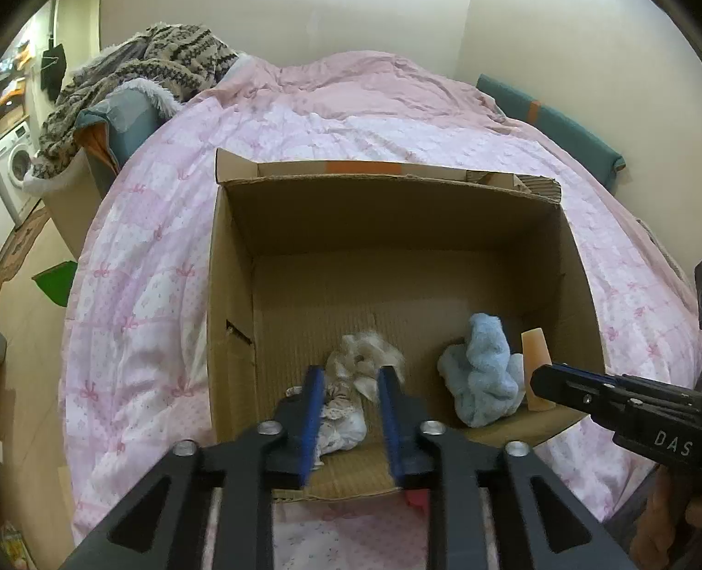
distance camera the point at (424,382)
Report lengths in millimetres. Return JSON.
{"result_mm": 229}
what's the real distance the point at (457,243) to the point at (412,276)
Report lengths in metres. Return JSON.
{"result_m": 0.060}
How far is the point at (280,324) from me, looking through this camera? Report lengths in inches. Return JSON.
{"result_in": 9.2}
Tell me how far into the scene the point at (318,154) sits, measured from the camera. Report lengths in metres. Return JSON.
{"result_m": 0.509}
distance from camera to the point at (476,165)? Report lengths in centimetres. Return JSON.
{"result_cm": 57.2}
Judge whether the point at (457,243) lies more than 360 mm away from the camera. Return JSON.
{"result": false}
